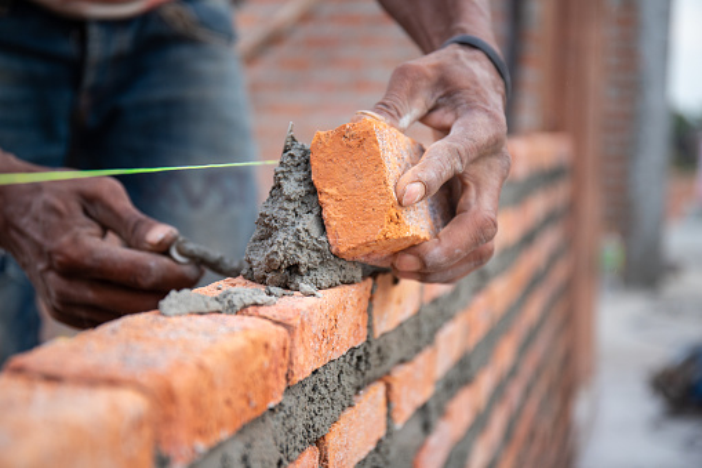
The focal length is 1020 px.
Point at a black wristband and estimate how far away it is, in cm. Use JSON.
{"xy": [487, 53], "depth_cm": 74.0}
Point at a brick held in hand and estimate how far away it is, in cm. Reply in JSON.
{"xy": [371, 192], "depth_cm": 61.5}
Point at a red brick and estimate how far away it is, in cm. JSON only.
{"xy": [315, 322], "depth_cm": 58.2}
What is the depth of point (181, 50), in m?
0.955
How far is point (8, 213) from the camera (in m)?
0.735
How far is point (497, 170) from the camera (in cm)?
70.1
